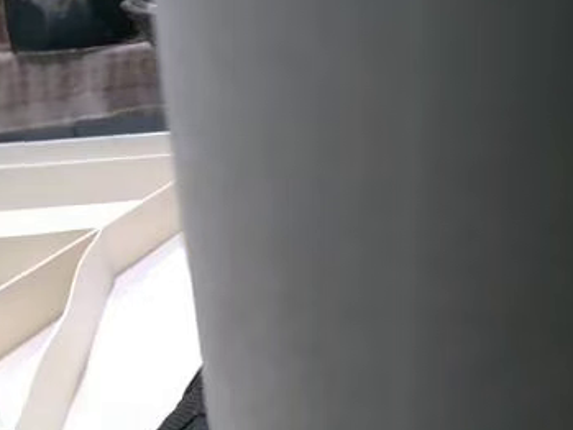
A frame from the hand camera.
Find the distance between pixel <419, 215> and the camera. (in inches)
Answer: ~1.7 in
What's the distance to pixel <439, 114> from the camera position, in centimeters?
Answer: ~4.1 cm
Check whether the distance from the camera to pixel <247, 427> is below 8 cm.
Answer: Yes
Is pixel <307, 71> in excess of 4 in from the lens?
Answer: No
